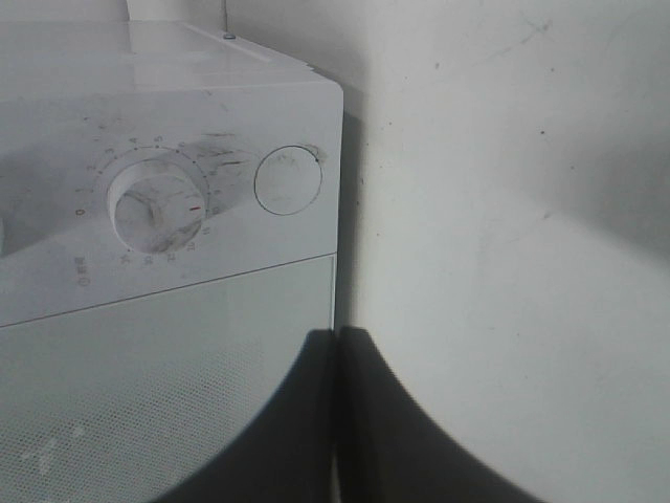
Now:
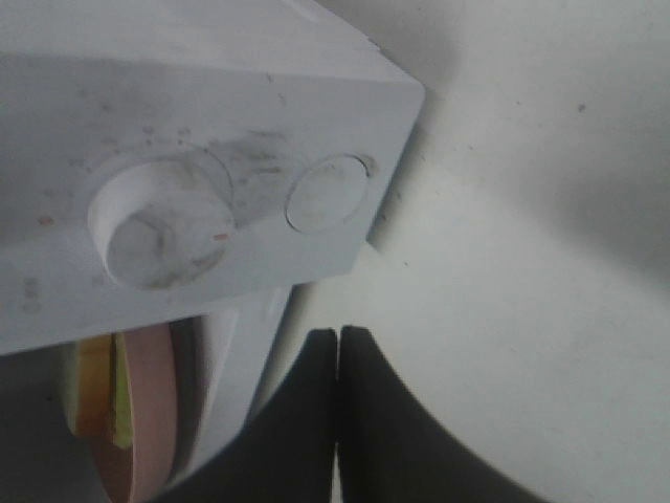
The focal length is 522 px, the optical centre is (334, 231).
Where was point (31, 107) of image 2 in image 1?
[56, 133]
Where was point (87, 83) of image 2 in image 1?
[87, 113]
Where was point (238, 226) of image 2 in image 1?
[219, 210]
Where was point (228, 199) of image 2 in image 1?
[206, 188]
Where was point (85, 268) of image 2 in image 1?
[113, 248]
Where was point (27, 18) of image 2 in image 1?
[53, 86]
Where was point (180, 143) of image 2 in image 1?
[158, 147]
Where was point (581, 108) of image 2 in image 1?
[437, 62]
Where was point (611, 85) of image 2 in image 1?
[447, 38]
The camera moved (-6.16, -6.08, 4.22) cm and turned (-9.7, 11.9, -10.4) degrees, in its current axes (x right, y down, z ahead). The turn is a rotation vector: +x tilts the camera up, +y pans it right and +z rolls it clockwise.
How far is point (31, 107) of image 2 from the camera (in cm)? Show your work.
Same point in image 1: (56, 133)
Lens distortion: small
Without the rotation = (56, 133) rotated by (9.7, -11.9, 10.4) degrees = (-89, -57)
Shift in y = -57 - 107 = -164 px
Pixels from centre = -57 - 231 = -288 px
Depth = (focal length * move down - pixels from centre * move ahead) / shift = (522 * (-6.08) - (-288) * 4.22) / (-164) = (-3173.76 - (-1215.36)) / (-164) = -1958.4 / (-164) = 11.9 cm
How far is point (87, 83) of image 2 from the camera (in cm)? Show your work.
Same point in image 1: (87, 113)
Lens distortion: small
Without the rotation = (87, 113) rotated by (9.7, -11.9, 10.4) degrees = (-45, -72)
Shift in y = -72 - 83 = -155 px
Pixels from centre = -72 - 231 = -303 px
Depth = (focal length * move down - pixels from centre * move ahead) / shift = (522 * (-6.08) - (-303) * 4.22) / (-155) = (-3173.76 - (-1278.66)) / (-155) = -1895.1 / (-155) = 12.2 cm
